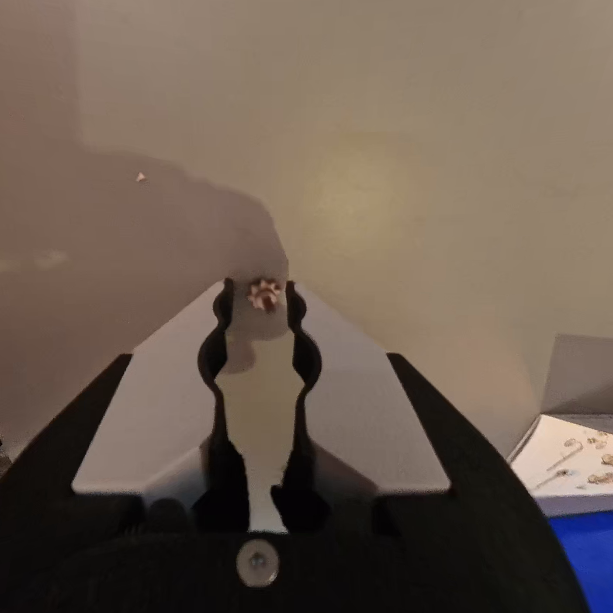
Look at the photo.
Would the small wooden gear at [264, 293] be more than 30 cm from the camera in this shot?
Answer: No.
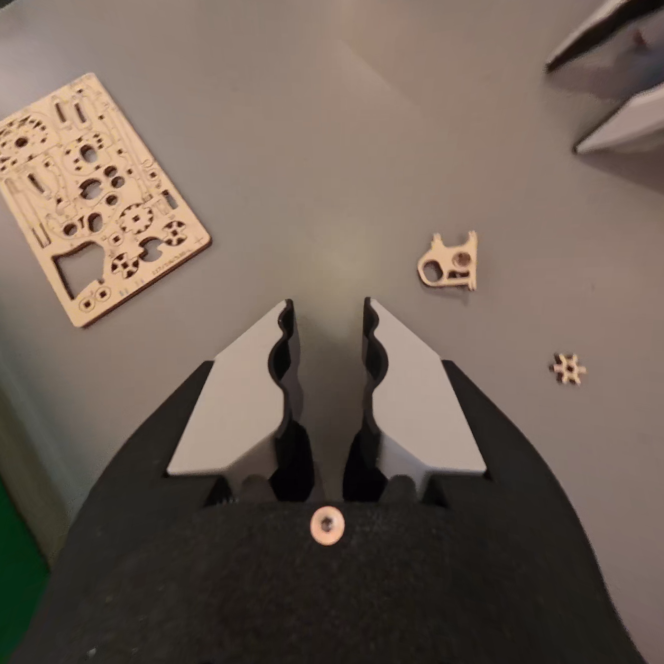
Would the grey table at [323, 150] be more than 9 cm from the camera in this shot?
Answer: Yes.
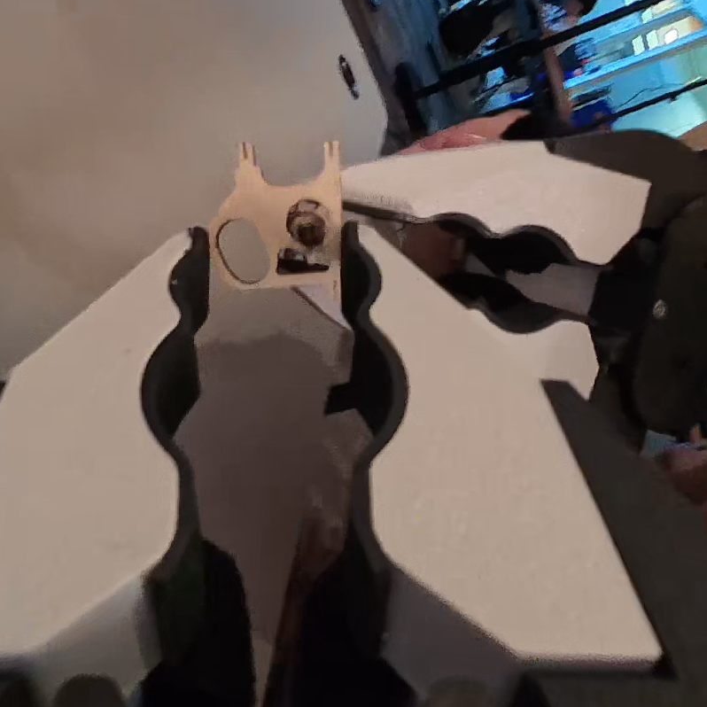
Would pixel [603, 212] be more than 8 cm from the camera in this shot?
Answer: Yes.
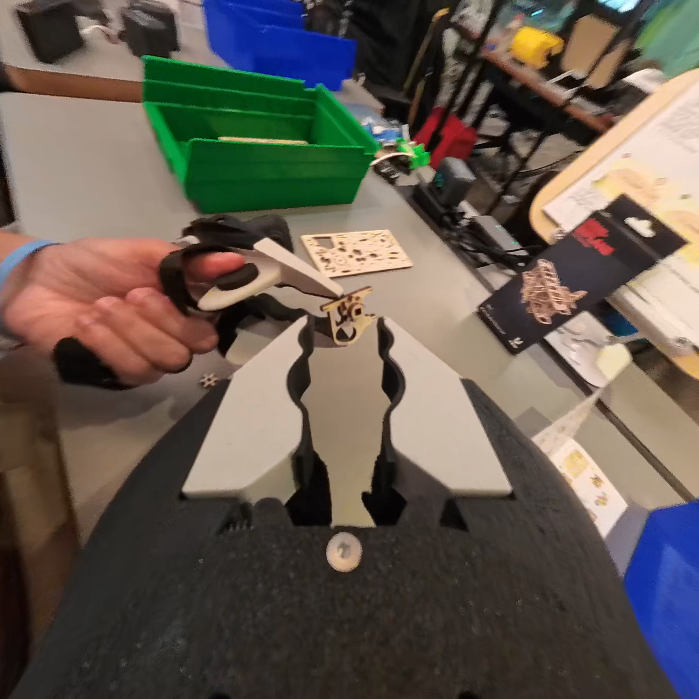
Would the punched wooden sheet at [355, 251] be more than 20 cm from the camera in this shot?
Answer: Yes.
